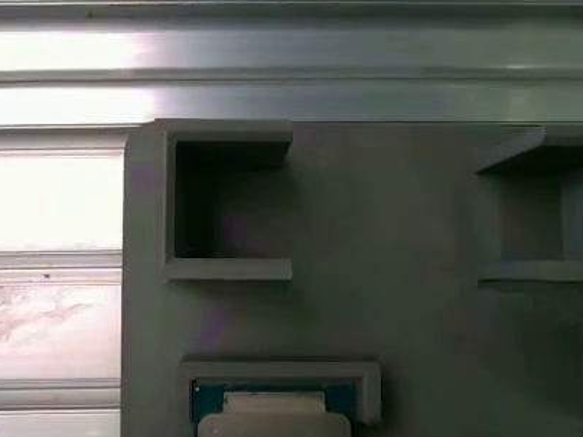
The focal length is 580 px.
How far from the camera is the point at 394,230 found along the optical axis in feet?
0.59

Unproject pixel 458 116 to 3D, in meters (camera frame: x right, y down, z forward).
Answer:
(0.053, -0.033, 0.191)

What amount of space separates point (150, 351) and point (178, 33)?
101 millimetres

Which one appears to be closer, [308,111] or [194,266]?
[194,266]

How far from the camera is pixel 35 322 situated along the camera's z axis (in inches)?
6.73

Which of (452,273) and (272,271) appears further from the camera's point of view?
(452,273)

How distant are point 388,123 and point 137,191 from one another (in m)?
0.08

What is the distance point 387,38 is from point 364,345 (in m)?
0.10

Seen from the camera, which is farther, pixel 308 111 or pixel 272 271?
pixel 308 111

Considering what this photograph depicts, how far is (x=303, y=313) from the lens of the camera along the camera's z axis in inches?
6.83

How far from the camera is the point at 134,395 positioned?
166 millimetres

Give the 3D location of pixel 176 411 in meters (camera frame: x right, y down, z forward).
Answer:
(-0.033, 0.055, 0.160)

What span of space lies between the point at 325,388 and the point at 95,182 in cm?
9.4

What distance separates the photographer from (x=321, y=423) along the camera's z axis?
0.514 ft

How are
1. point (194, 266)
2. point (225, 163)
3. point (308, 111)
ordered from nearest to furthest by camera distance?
point (194, 266), point (225, 163), point (308, 111)

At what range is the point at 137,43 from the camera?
0.18 metres

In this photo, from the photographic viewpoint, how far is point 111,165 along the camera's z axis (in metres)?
0.18

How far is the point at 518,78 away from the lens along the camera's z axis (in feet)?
0.64

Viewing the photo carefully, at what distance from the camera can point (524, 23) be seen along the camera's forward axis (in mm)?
196

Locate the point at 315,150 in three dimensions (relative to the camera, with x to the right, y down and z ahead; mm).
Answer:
(7, -21, 179)

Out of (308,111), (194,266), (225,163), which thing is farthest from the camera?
(308,111)

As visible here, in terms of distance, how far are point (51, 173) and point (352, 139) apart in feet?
0.31

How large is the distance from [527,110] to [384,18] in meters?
0.06
